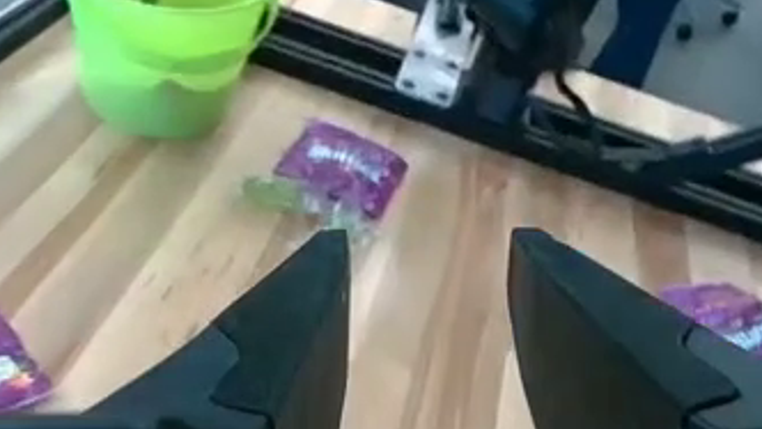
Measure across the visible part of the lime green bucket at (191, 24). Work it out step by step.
Physical span ≈ 12.8 cm
Endpoints: (74, 24), (271, 24)
Apparent span = 271 - 74 = 197 px
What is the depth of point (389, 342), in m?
0.439
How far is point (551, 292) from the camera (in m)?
0.086
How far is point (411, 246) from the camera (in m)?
0.508
